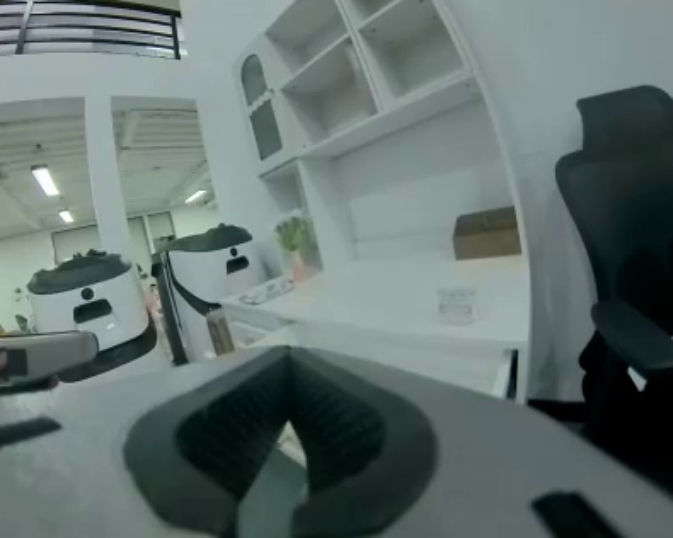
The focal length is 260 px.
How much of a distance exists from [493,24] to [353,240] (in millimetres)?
1018

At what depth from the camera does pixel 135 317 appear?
97.0 cm

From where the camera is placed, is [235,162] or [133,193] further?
[133,193]

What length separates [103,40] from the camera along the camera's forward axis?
1.119 m

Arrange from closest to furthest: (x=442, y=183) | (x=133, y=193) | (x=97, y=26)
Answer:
(x=442, y=183), (x=97, y=26), (x=133, y=193)

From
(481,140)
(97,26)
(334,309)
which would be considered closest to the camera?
(334,309)

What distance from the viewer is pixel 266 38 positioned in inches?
33.19

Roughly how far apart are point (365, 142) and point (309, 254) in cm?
53.1

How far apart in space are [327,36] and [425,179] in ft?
2.635

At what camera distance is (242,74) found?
97.6cm

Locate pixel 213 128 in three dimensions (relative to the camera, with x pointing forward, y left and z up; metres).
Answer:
(1.656, 0.942, 1.080)

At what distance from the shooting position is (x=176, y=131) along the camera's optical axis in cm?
237.4

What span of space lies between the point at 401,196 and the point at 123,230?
5.928 feet

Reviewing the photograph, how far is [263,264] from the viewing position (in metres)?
1.769

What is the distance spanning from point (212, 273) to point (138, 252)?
4.050m

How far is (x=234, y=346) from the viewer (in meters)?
1.047

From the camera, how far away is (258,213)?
1.621 meters

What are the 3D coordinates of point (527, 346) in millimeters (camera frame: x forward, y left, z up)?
(363, -295, -127)

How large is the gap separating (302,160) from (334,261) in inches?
17.47

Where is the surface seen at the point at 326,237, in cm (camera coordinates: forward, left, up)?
(106.4, 4.2, 13.0)

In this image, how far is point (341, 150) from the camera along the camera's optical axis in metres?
1.030

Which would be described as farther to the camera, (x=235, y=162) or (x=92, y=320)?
(x=235, y=162)

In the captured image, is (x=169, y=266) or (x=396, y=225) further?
(x=169, y=266)
